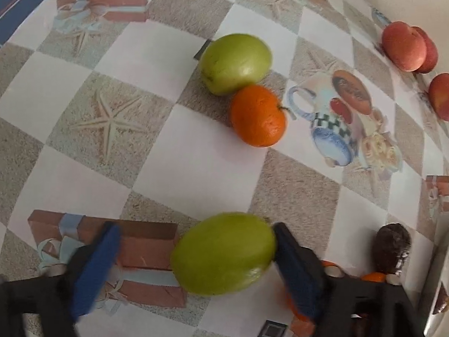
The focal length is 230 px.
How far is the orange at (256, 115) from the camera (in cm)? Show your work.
Physical span ≈ 3.5 cm
Edges: (243, 87), (270, 146)
Span in the image = √((270 - 243)² + (146 - 87)²) = 65 px
Distance = focal length × physical span / span in the image = 230 × 3.5 / 65 = 12.4 cm
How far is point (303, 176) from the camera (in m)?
0.140
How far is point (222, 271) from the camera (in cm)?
8.8
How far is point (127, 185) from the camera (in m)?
0.124
